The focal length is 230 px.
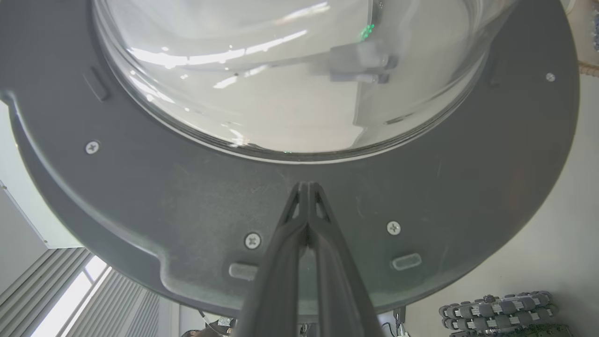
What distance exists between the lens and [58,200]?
0.126 metres

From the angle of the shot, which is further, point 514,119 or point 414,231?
point 514,119

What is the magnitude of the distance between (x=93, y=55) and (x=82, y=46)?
0.012m

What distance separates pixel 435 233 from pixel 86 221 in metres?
0.196

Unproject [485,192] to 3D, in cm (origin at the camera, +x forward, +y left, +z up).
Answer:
(13.8, -11.5, -0.3)

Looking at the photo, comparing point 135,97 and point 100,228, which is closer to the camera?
point 100,228

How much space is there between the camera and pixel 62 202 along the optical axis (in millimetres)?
126

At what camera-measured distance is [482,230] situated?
13.1cm

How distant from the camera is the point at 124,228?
124mm

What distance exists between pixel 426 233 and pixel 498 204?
0.055 metres

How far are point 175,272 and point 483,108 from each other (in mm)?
222

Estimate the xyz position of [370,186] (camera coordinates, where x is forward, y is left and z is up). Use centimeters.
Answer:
(14.6, -4.6, 0.1)

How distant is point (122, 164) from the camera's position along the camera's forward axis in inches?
5.49

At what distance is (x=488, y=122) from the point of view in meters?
0.153

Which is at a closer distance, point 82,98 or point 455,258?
point 455,258

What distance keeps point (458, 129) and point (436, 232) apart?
0.079m

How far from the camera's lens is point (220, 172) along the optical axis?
148 mm

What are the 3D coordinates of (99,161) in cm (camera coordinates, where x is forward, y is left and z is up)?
(13.7, 12.2, 1.6)

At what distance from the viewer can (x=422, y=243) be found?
4.96 inches

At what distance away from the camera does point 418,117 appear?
16.9 centimetres

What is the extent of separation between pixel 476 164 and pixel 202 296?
0.178 meters
